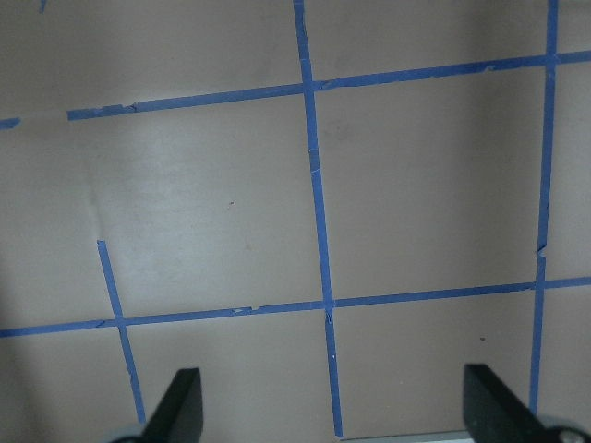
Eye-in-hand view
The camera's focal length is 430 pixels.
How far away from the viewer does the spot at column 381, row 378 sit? Relative to the camera, the spot at column 381, row 378 sits at a depth of 52.0 centimeters.
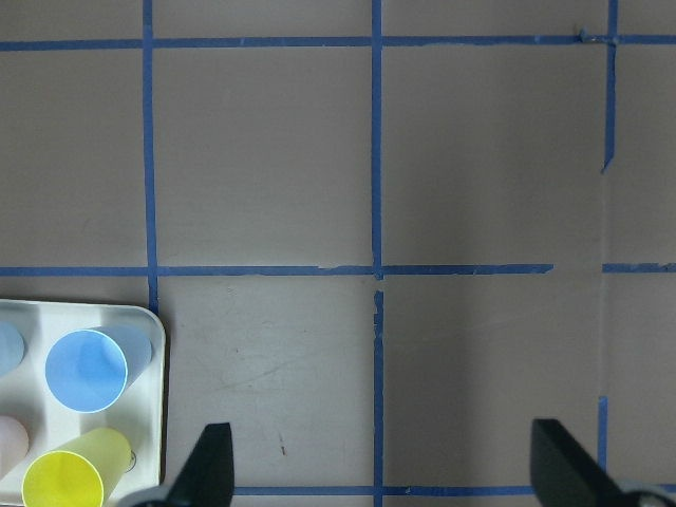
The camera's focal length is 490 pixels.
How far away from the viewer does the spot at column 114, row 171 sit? Relative to the camera, the spot at column 114, row 171 sits at a depth of 51.9 centimeters.
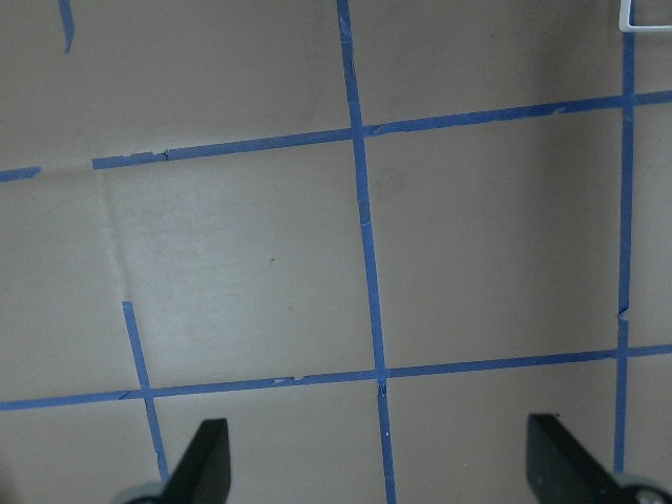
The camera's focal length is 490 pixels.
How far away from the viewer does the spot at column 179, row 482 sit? Relative to the camera, the spot at column 179, row 482 sits at a depth of 11.3 centimeters.
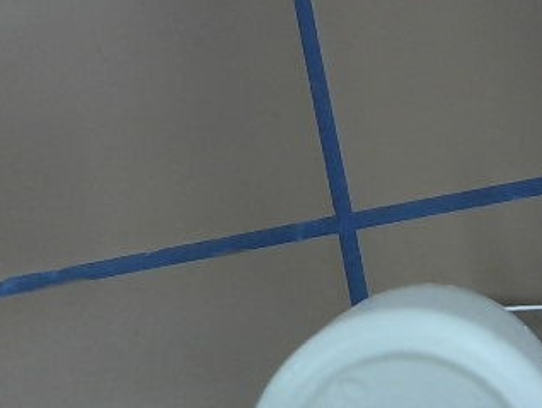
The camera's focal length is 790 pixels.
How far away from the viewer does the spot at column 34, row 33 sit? Relative to the camera, the spot at column 34, row 33 sits at a depth of 48.5 centimeters.
